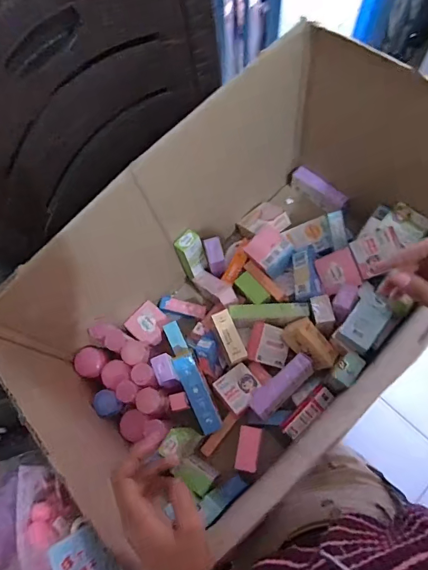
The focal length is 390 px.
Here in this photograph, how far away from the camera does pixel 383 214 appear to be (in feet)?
2.048

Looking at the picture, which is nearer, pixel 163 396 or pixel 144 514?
pixel 144 514

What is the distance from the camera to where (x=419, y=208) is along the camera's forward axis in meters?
0.590

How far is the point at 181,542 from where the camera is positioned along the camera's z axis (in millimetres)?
273

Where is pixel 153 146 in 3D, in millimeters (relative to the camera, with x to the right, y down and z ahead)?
(-70, -161, 481)

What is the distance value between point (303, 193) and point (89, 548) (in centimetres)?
64.3

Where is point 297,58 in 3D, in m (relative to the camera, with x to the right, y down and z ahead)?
(0.110, -0.292, 0.533)

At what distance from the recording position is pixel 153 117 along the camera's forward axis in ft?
1.829

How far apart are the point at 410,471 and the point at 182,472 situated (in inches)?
37.33

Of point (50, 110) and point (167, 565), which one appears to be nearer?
point (167, 565)

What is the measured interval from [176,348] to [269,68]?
414mm

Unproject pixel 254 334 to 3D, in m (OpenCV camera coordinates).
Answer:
(0.066, 0.082, 0.624)

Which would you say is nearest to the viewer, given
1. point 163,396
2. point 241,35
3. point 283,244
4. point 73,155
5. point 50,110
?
point 50,110

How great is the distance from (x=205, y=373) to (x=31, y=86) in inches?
17.30

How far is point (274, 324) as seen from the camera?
24.31 inches

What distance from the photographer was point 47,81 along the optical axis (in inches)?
17.08

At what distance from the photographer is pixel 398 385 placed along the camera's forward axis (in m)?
1.188

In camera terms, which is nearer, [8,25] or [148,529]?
[148,529]

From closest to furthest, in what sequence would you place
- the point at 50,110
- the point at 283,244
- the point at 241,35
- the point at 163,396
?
the point at 50,110, the point at 163,396, the point at 283,244, the point at 241,35

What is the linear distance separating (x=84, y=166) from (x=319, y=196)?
41.9cm

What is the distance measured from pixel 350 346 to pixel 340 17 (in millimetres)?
1828

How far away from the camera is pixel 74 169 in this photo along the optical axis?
0.509 metres

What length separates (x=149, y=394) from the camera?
1.810ft
